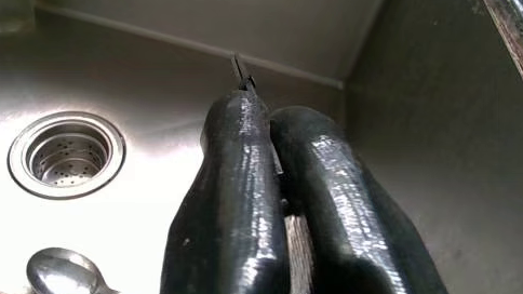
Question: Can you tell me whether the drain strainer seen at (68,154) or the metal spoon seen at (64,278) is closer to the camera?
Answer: The metal spoon.

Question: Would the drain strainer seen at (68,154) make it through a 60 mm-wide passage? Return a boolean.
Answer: False

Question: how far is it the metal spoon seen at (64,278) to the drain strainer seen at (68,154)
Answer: Approx. 5.4 in.

